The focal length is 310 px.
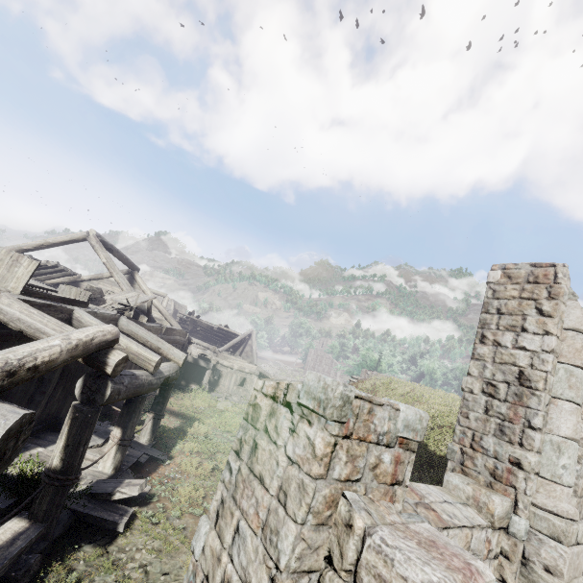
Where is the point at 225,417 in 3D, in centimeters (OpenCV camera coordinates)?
(-278, 531, 1287)

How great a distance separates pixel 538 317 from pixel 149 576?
309 inches

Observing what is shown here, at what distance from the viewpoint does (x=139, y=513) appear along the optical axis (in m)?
5.91

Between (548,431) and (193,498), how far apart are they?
7.06m

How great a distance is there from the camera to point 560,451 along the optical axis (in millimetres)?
4967

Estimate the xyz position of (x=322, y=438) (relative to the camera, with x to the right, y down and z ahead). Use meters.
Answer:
(0.24, 1.17, 2.41)

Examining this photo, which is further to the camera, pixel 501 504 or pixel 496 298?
pixel 496 298

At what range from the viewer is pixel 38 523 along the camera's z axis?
4.50 metres

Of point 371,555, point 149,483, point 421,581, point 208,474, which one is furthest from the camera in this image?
point 208,474

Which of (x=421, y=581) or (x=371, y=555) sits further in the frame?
(x=371, y=555)

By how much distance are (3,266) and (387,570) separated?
7951 mm

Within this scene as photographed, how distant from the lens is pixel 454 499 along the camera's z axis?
480 cm

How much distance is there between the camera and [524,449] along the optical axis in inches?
198

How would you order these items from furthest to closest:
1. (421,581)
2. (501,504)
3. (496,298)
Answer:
(496,298), (501,504), (421,581)

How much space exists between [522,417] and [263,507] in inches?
196

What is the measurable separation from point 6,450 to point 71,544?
10.4ft

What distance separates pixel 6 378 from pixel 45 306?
12.7 ft

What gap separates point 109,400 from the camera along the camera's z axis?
5.34m

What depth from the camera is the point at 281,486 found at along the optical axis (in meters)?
2.53

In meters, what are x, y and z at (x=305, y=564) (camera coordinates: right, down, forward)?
(0.11, 2.06, 2.29)

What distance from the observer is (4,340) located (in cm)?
558

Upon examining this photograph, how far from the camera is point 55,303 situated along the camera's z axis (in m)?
6.79

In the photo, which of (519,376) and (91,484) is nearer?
(519,376)
